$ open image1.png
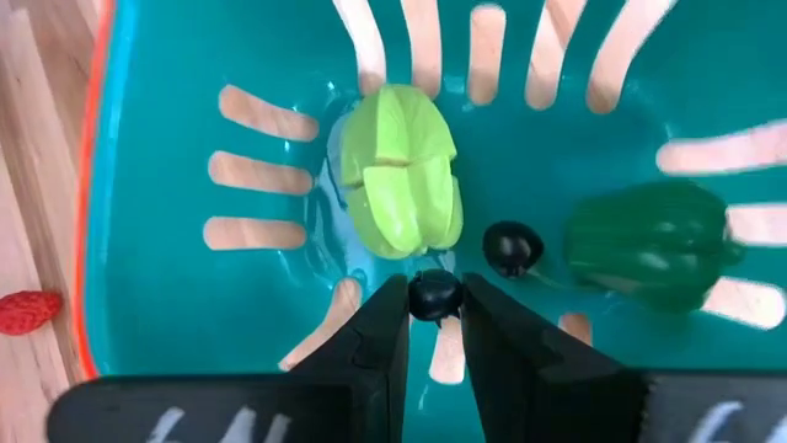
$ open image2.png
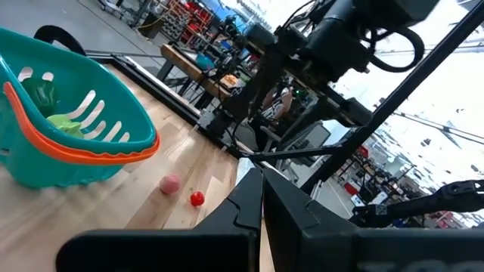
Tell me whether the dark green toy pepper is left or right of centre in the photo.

left

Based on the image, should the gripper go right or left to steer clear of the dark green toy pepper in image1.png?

left

